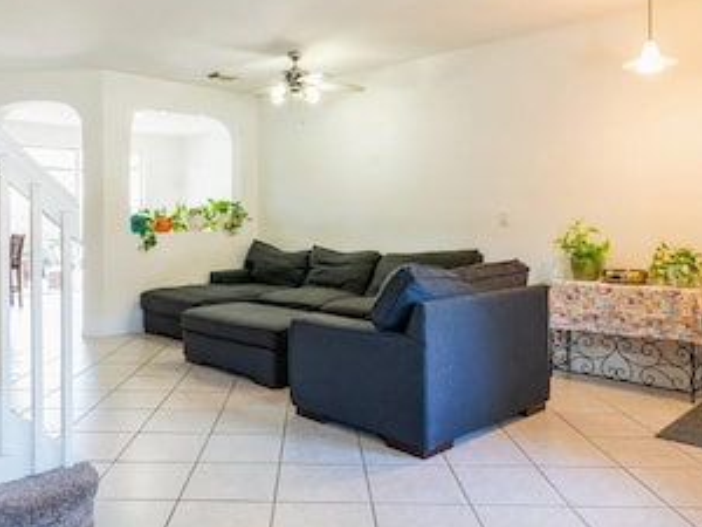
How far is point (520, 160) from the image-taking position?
4.97 m

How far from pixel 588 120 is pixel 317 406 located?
292 cm

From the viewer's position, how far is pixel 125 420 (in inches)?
136

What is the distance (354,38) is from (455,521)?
358 centimetres

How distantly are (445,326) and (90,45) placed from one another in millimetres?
3705

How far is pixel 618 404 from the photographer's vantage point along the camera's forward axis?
13.5ft

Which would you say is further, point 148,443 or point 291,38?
point 291,38

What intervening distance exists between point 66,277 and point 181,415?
194 cm

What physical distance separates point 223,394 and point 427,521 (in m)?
1.91

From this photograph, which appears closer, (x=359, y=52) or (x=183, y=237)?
(x=359, y=52)

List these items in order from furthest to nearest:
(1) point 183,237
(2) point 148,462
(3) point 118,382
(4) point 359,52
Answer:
(1) point 183,237 > (4) point 359,52 > (3) point 118,382 > (2) point 148,462

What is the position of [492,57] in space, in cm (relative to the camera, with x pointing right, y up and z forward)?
(114, 173, 505)

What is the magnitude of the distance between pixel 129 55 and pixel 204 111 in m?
1.41

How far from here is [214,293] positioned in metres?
5.55

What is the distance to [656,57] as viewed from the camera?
3.61 meters

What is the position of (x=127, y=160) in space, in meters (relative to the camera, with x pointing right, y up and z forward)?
(-2.24, 1.03, 5.69)

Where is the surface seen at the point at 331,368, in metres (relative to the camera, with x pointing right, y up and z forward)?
(-0.14, -0.57, 3.40)

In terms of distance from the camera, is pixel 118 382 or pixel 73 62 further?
pixel 73 62

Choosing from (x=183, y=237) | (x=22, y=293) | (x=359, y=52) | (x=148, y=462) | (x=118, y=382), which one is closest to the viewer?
(x=148, y=462)

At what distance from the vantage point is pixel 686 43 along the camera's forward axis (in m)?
4.15

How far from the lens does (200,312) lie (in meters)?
4.63

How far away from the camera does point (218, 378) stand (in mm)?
4420

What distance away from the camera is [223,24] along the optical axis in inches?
167
